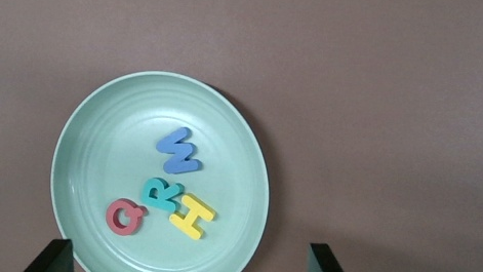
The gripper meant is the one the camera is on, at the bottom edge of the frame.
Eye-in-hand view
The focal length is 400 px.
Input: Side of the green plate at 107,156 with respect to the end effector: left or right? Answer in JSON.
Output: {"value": "left"}
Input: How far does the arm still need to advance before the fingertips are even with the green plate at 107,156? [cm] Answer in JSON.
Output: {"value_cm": 21}
